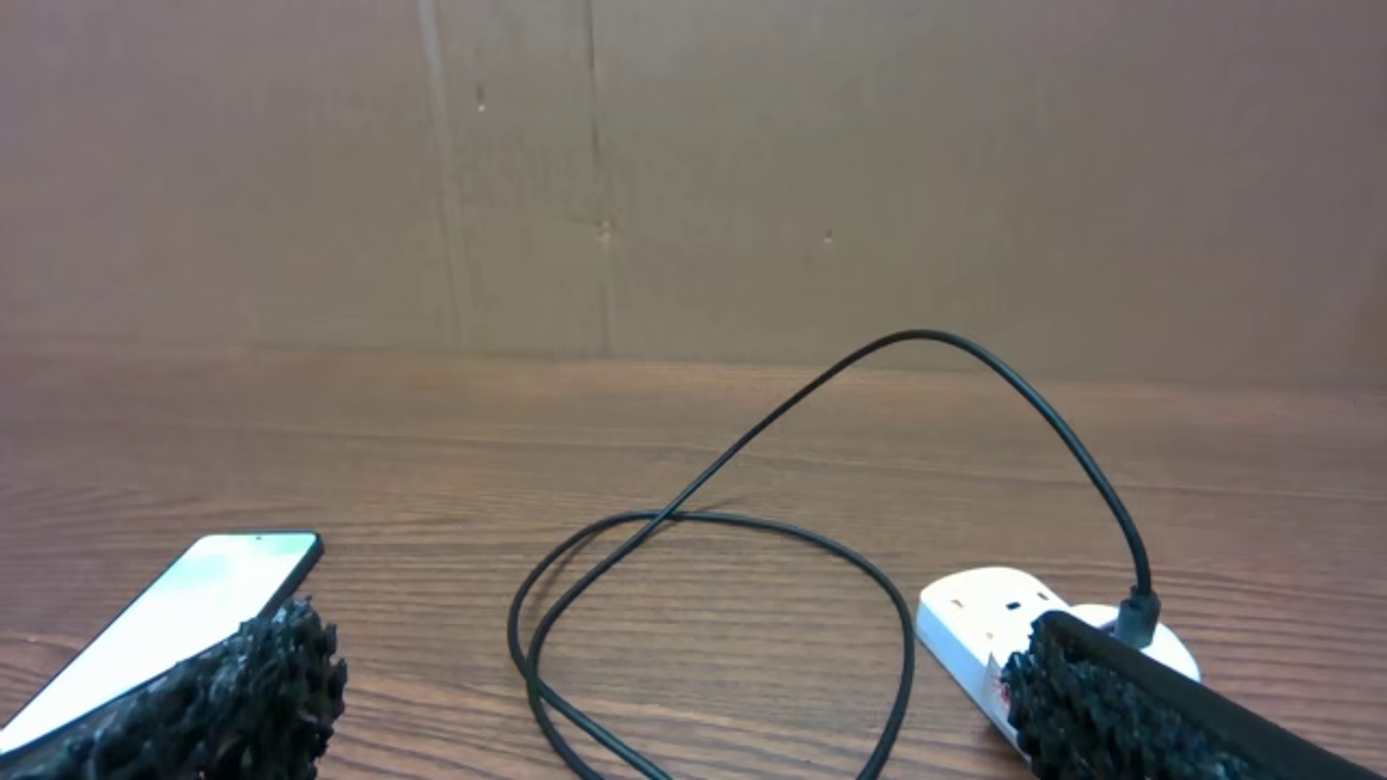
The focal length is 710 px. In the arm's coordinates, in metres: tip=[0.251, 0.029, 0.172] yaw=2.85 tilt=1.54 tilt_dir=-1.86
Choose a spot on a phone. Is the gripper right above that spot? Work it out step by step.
Phone: pixel (239, 573)
Spot straight below the gripper: below the picture
Offset right in the picture ≈ -0.248 m
Offset up in the picture ≈ 0.222 m
Picture right, in the arm's axes = (cos(yaw), sin(yaw)) = (cos(2.85), sin(2.85)) = (-0.958, 0.287)
Picture up, in the arm's axes = (-sin(yaw), cos(yaw)) = (-0.287, -0.958)
Move = offset right × picture right + offset up × picture up = -0.248 × (-0.958, 0.287) + 0.222 × (-0.287, -0.958) = (0.174, -0.284) m
Goal = tip + move = (0.251, 0.029) + (0.174, -0.284) = (0.425, -0.255) m
Distance to move = √(0.174² + (-0.284)²) = 0.333 m
Lined up (within 0.02 m)? 0.333 ≥ 0.02, so no
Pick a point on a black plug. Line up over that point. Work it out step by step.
Black plug: pixel (1138, 614)
Spot straight below the gripper: below the picture
Offset right in the picture ≈ 0.157 m
Offset up in the picture ≈ 0.118 m
Picture right, in the arm's axes = (cos(yaw), sin(yaw)) = (cos(2.85), sin(2.85)) = (-0.958, 0.287)
Picture up, in the arm's axes = (-sin(yaw), cos(yaw)) = (-0.287, -0.958)
Move = offset right × picture right + offset up × picture up = 0.157 × (-0.958, 0.287) + 0.118 × (-0.287, -0.958) = (-0.184, -0.068) m
Goal = tip + move = (0.251, 0.029) + (-0.184, -0.068) = (0.067, -0.039) m
Distance to move = √((-0.184)² + (-0.068)²) = 0.196 m
Lined up to begin with (within 0.02 m)? 0.196 ≥ 0.02, so no
